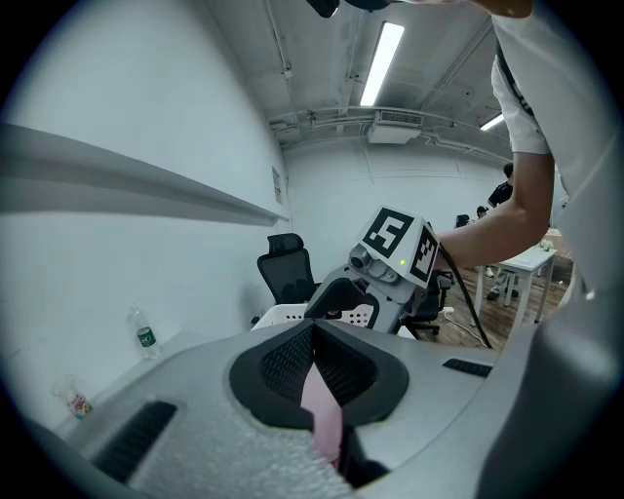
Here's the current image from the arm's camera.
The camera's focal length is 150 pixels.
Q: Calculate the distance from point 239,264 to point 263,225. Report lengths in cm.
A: 76.0 cm
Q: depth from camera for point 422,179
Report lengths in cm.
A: 250.4 cm
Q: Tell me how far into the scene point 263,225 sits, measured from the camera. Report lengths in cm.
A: 179.6 cm
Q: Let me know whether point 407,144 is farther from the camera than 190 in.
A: no
